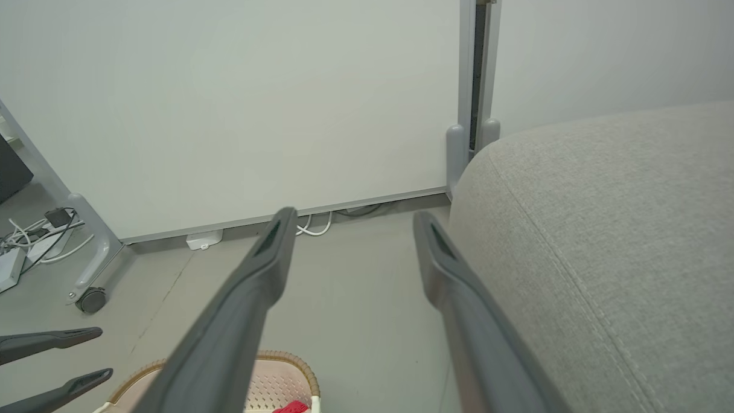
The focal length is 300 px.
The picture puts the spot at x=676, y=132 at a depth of 0.29 m.
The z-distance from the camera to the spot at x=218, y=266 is 0.77 m.
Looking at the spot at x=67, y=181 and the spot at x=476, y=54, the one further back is the spot at x=67, y=181.
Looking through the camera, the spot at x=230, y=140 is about 0.65 m away.
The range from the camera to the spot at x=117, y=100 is 0.58 m.
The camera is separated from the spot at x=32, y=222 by 1.18 m.
